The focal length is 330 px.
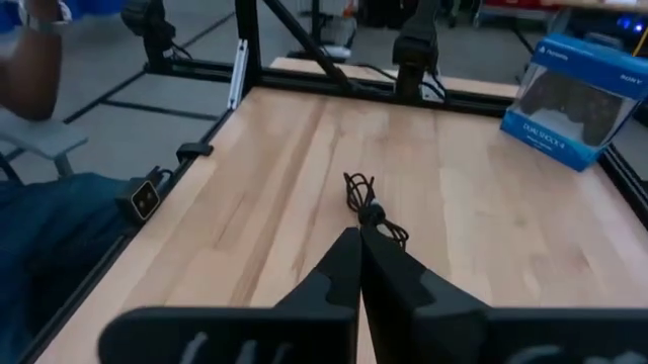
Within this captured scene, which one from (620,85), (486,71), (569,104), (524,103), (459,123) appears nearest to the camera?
(620,85)

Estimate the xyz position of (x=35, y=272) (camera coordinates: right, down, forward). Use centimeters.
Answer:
(-50.7, 15.9, 56.7)

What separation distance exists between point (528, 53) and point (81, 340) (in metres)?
4.008

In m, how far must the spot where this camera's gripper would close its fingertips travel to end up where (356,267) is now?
0.035

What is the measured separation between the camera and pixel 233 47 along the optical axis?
125.98 inches

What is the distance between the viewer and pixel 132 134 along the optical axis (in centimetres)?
203.6

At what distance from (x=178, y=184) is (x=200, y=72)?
387 millimetres

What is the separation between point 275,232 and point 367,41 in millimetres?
3185

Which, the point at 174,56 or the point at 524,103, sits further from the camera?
the point at 174,56

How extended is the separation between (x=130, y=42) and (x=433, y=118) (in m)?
3.509

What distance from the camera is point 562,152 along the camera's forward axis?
23.25 inches

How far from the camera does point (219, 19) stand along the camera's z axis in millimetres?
3780

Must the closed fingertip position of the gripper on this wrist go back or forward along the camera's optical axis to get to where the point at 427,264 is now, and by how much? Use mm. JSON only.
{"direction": "forward", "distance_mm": 315}

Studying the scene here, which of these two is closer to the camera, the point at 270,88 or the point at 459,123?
the point at 459,123

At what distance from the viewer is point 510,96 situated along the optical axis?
0.760 metres

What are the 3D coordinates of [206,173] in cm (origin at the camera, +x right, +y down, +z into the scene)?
(-19.5, -1.6, 53.9)

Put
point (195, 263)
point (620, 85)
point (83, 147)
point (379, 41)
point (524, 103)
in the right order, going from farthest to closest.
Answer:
point (379, 41) → point (83, 147) → point (524, 103) → point (620, 85) → point (195, 263)

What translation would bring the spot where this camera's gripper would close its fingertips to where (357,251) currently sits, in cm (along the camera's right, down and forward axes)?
(-0.2, -0.1, -2.6)

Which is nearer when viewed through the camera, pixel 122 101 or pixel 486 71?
pixel 122 101

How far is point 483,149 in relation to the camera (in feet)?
2.043

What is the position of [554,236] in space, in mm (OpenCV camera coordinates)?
(336, 78, 467)

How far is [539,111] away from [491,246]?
32.6 centimetres

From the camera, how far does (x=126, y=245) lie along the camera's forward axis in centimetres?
42.5

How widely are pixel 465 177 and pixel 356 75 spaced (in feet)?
1.325

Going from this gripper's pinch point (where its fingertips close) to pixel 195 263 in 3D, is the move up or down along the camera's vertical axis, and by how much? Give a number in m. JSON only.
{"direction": "down", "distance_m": 0.084}

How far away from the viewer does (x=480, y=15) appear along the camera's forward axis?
376.2 centimetres

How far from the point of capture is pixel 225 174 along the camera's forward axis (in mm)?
539
